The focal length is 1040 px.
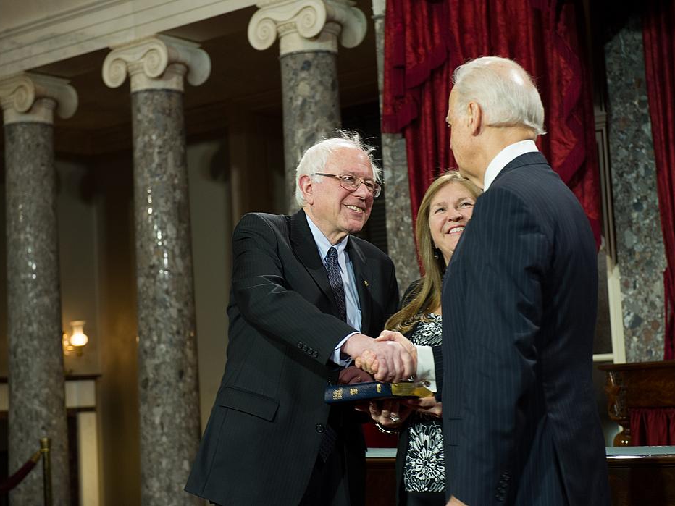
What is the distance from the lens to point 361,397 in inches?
113

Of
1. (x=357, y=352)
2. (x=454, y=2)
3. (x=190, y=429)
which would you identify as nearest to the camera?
(x=357, y=352)

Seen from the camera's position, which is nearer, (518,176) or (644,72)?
(518,176)

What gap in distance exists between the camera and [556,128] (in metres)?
6.78

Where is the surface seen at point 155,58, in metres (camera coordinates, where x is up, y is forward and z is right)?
(1.65, 8.81, -1.55)

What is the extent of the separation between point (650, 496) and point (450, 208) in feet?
3.56

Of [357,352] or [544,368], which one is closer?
[544,368]

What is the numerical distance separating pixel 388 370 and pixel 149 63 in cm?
659

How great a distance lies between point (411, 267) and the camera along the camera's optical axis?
7.29m

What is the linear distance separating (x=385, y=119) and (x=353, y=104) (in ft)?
17.6

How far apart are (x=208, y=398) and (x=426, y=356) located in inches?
409

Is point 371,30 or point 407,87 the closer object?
point 407,87

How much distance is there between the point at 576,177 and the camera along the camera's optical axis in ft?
22.4

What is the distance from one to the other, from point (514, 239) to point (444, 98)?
17.1ft

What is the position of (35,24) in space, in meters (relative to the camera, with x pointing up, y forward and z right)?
(2.13, 9.68, -2.82)

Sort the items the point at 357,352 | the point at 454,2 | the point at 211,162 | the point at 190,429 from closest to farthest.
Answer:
1. the point at 357,352
2. the point at 454,2
3. the point at 190,429
4. the point at 211,162

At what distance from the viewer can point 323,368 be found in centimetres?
311

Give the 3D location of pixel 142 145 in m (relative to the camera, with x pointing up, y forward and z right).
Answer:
(0.93, 8.90, -1.67)

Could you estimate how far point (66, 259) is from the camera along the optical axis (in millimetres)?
14057

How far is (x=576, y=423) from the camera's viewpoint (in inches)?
86.8

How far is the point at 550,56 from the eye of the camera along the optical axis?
6.93 meters

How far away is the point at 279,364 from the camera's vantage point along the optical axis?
3101 mm

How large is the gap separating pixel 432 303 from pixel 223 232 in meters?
9.91
